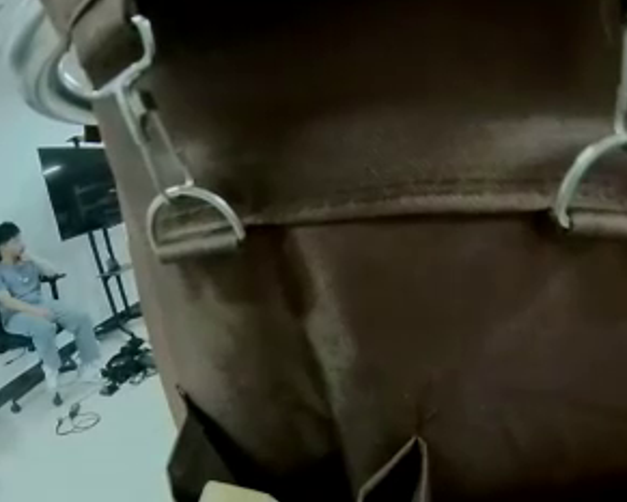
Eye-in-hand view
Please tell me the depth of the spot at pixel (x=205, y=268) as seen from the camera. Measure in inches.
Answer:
4.5 in
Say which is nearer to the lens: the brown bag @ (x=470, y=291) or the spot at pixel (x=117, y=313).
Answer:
The brown bag @ (x=470, y=291)
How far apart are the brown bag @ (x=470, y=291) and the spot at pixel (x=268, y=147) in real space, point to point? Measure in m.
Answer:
0.068 m
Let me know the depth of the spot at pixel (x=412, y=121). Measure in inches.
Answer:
3.2 in
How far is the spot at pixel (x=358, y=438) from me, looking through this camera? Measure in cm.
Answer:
11.7 cm
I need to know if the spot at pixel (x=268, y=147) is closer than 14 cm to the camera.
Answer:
Yes
